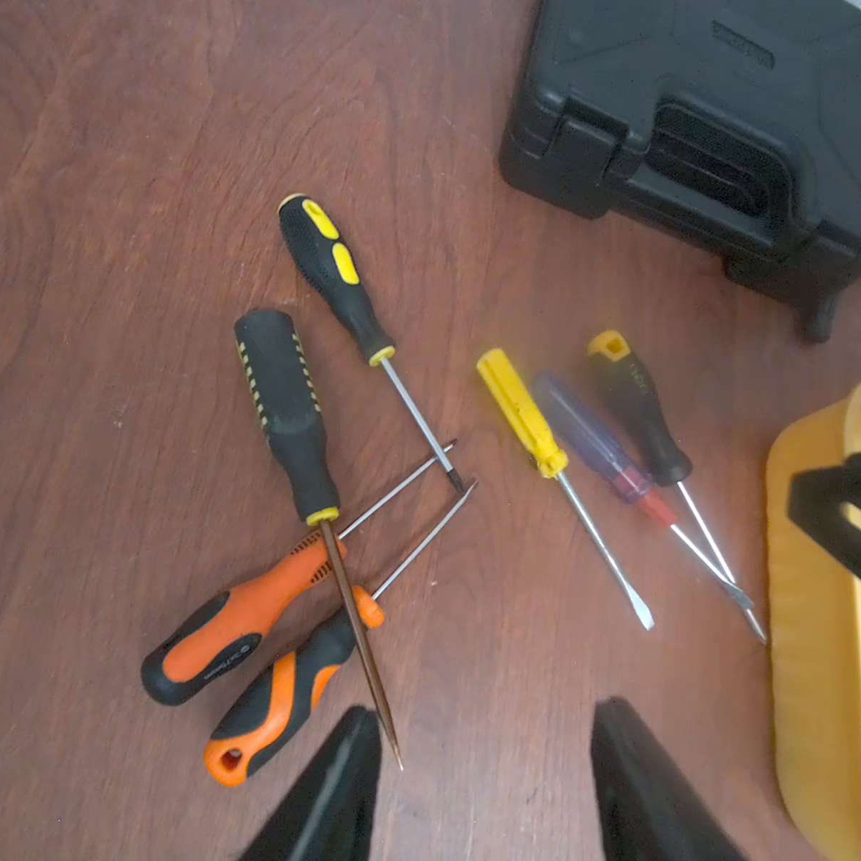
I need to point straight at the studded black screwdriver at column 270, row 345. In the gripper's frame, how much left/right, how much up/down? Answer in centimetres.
9.6 cm to the left, then 2.8 cm up
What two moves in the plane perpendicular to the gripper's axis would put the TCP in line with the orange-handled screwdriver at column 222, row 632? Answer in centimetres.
10.2 cm to the left, then 5.5 cm down
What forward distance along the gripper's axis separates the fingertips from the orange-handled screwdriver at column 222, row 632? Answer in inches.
2.8 in
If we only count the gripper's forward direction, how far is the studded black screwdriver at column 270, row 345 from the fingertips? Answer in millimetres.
142 mm
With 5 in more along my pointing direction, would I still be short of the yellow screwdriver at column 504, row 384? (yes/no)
yes
